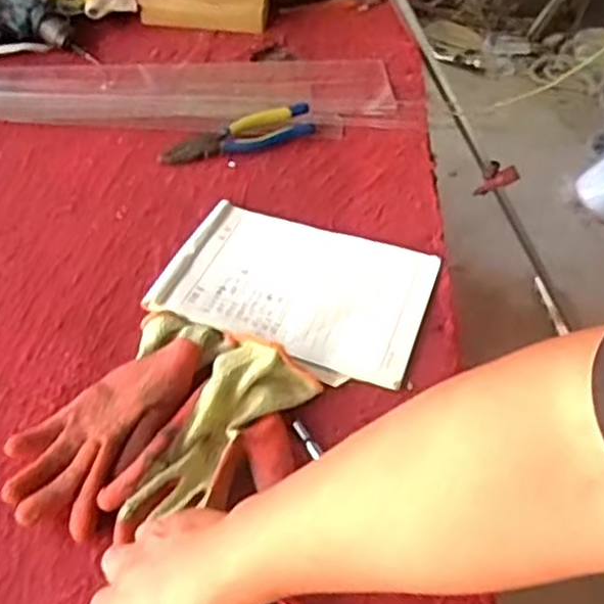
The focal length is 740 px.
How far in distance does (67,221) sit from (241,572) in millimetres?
555

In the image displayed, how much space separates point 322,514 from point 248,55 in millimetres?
856

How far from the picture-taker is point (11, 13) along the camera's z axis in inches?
42.33

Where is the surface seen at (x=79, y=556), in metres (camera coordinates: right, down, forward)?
(-0.174, 0.199, 0.590)

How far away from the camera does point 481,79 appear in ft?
8.740

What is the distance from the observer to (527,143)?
228.3 cm

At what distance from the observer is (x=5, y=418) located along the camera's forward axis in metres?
0.674

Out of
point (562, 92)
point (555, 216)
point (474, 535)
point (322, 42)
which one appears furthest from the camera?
point (562, 92)

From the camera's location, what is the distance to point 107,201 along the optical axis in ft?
2.884

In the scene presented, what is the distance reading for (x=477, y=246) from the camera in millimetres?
2056

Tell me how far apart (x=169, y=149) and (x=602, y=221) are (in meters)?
1.568

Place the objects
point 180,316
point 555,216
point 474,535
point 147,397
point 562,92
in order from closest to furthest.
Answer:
point 474,535 < point 147,397 < point 180,316 < point 555,216 < point 562,92

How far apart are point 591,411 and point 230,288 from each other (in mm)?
521

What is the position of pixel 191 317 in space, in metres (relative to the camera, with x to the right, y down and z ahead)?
(-0.108, 0.015, 0.729)

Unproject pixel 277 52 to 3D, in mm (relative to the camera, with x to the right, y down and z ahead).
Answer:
(-37, -372, 1098)

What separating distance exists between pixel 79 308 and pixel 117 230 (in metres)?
0.118

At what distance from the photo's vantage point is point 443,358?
27.90 inches

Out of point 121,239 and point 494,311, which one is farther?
point 494,311

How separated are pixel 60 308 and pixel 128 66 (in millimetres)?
425

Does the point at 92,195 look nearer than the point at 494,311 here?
Yes

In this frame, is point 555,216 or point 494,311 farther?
point 555,216

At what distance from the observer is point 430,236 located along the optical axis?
0.825m

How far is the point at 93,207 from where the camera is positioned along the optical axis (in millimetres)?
871
